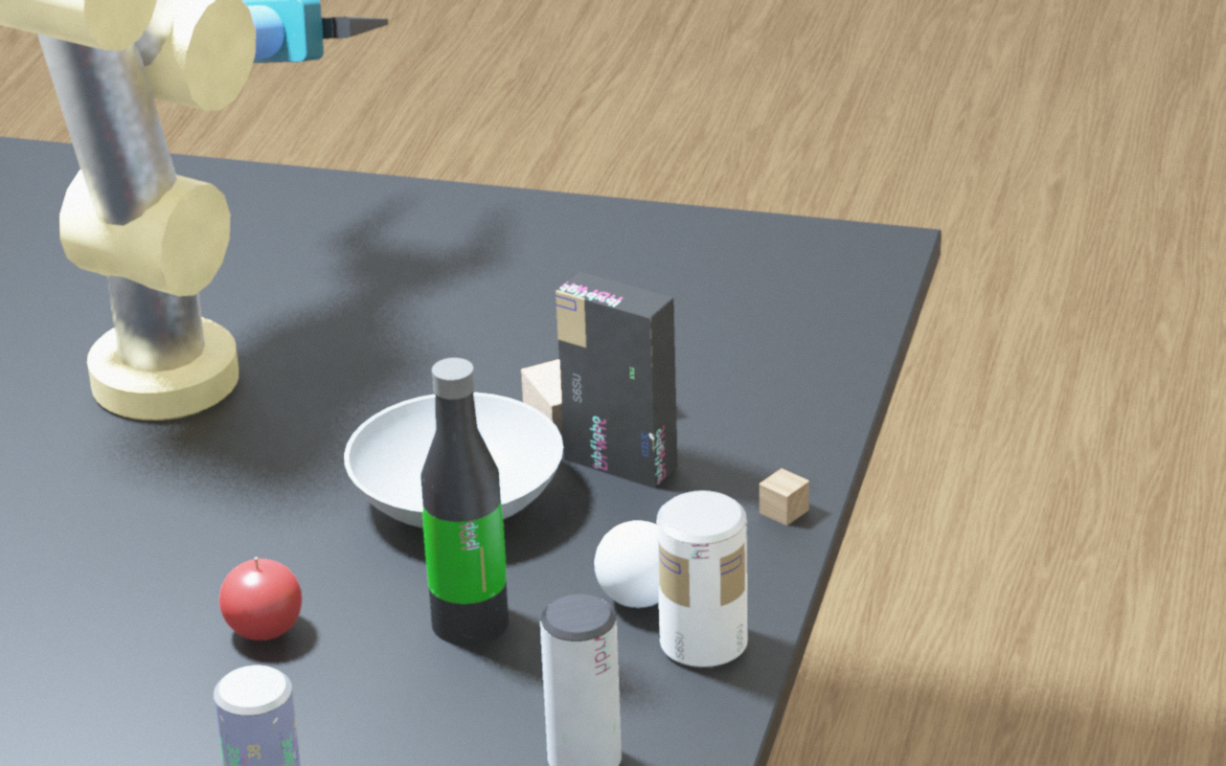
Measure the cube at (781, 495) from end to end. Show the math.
Real span ≈ 4.4 cm
Edge pixels: (760, 486), (808, 507)
Span in the image = √((808 − 760)² + (507 − 486)²) = 52 px
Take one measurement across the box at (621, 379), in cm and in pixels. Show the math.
Real span ≈ 9.8 cm
Edge pixels: (561, 381), (676, 378)
Span in the image = √((676 − 561)² + (381 − 378)²) = 115 px
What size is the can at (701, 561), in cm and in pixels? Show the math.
Real span ≈ 13.4 cm
Edge pixels: (700, 491), (705, 667)
Span in the image = √((705 − 700)² + (667 − 491)²) = 176 px
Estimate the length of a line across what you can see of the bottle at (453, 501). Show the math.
Real span ≈ 5.9 cm
Edge pixels: (422, 504), (501, 498)
Span in the image = √((501 − 422)² + (504 − 498)²) = 79 px
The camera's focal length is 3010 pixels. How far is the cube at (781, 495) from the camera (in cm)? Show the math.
Depth = focal length × real span / span in the image = 3010 × 4.4 / 52 = 254.7 cm
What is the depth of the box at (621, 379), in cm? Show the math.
Depth = focal length × real span / span in the image = 3010 × 9.8 / 115 = 256.5 cm
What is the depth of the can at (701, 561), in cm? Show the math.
Depth = focal length × real span / span in the image = 3010 × 13.4 / 176 = 229.2 cm
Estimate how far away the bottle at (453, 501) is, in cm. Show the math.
Depth = focal length × real span / span in the image = 3010 × 5.9 / 79 = 224.8 cm
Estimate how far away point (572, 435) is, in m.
2.50
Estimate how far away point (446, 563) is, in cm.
226.9
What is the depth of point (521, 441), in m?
2.50
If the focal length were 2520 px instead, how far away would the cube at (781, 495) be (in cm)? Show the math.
Depth = focal length × real span / span in the image = 2520 × 4.4 / 52 = 213.2 cm
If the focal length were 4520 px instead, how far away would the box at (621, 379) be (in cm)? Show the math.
Depth = focal length × real span / span in the image = 4520 × 9.8 / 115 = 385.2 cm
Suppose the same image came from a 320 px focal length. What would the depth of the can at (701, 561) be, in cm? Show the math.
Depth = focal length × real span / span in the image = 320 × 13.4 / 176 = 24.4 cm
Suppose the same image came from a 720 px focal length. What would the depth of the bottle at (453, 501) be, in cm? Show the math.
Depth = focal length × real span / span in the image = 720 × 5.9 / 79 = 53.8 cm
